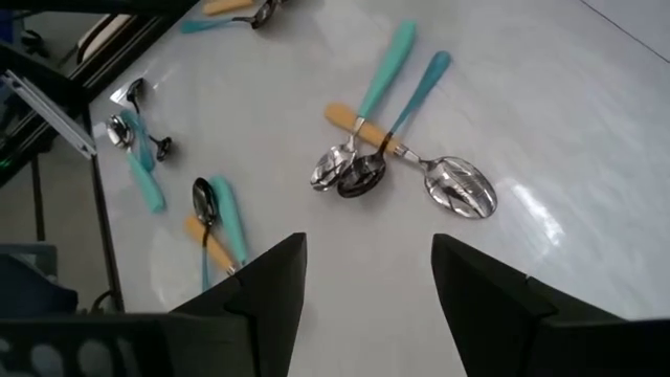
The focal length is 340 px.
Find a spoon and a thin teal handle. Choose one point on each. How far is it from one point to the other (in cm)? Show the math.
Spoon: pixel (361, 177), depth ≈ 29.8 cm
Thin teal handle: pixel (150, 189), depth ≈ 43.4 cm
Offset in the image plane ≈ 26.3 cm
Depth offset = 43.4 − 29.8 = 13.6 cm
Distance = √(offset in the image plane² + depth offset²) = √(26.3² + 13.6²) = 29.6 cm
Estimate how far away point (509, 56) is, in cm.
30.3
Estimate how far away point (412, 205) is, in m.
0.301
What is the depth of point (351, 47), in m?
0.378
